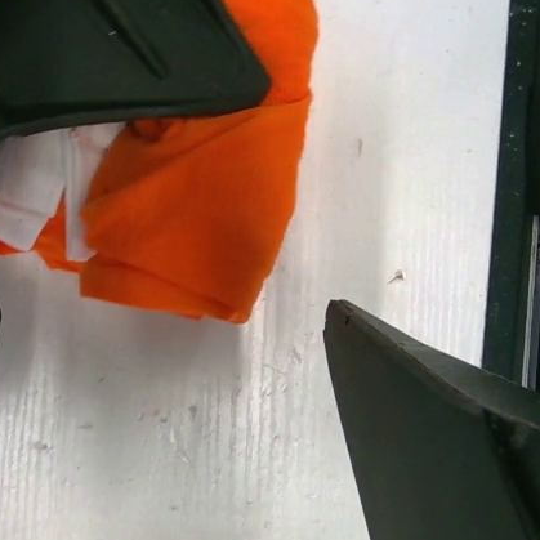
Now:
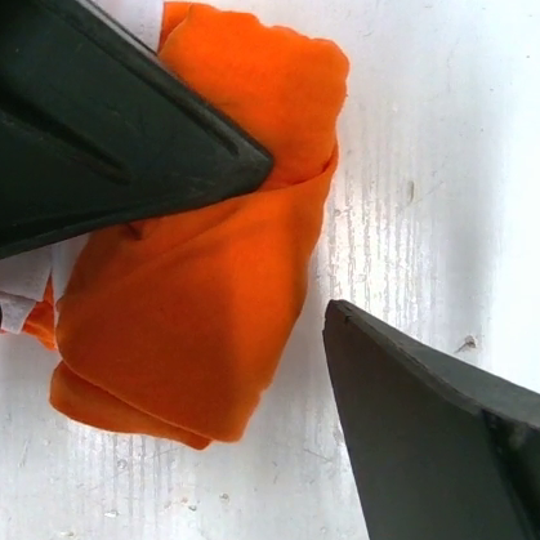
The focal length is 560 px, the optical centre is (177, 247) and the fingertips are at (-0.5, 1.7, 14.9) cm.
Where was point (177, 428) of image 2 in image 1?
[207, 299]
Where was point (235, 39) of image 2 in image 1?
out of view
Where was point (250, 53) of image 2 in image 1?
out of view
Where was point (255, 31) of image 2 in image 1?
out of view
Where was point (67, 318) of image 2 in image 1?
[98, 212]
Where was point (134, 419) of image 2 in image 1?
[168, 295]
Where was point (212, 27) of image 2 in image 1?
out of view
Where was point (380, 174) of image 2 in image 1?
[336, 131]
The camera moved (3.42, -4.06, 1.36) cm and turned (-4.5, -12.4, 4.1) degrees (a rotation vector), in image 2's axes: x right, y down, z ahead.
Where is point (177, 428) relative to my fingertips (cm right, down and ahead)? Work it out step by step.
In image 1: (207, 299)
Lens distortion: small
Without the rotation = (207, 299) rotated by (4.5, 12.4, -4.1) degrees = (334, 249)
Parallax in y = 249 - 428 = -179 px
Pixels from centre = 249 - 247 = 2 px
Depth = (focal length * move down - pixels from centre * move ahead) / parallax = (560 * (-4.06) - 2 * 1.36) / (-179) = (-2273.6 - 2.72) / (-179) = -2276.32 / (-179) = 12.7 cm
Right of the camera = (x - centre x) * depth / focal length = (177 - 177) * 12.7 / 560 = 0.0 cm
Down from the camera = (y - centre y) * depth / focal length = (428 - 247) * 12.7 / 560 = 4.1 cm
From the fingertips = (right, down, depth) - fingertips = (0.0, 4.1, 12.7) - (-0.5, 1.7, 14.9) = (0.5, 2.4, -2.2) cm
Between the fingers? maybe
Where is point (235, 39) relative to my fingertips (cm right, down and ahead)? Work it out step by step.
In image 1: out of view, so can't triangulate
Estimated depth: about 13.0 cm
Right of the camera = (x - centre x) * depth / focal length = (235 - 177) * 13.0 / 560 = 1.3 cm
Down from the camera = (y - centre y) * depth / focal length = (39 - 247) * 13.0 / 560 = -4.8 cm
From the fingertips = (right, down, depth) - fingertips = (1.3, -4.8, 13.0) - (-0.5, 1.7, 14.9) = (1.8, -6.5, -1.9) cm
Between the fingers? no
